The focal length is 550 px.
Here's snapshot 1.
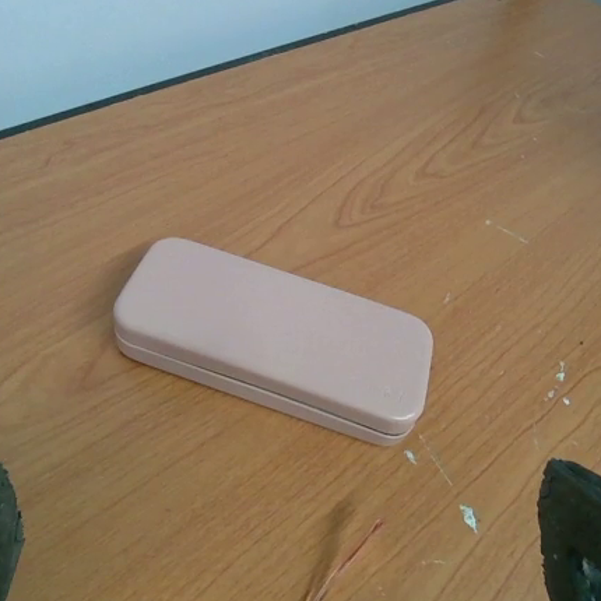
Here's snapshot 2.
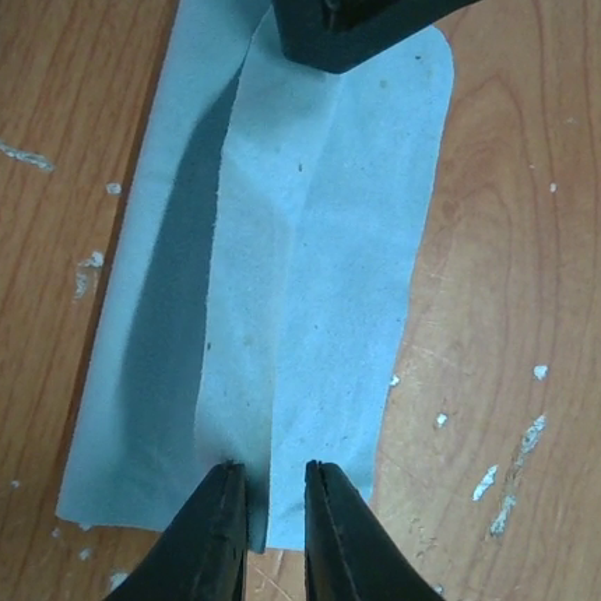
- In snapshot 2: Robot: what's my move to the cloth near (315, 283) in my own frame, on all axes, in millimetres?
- right by 9 mm, up by 21 mm and forward by 47 mm
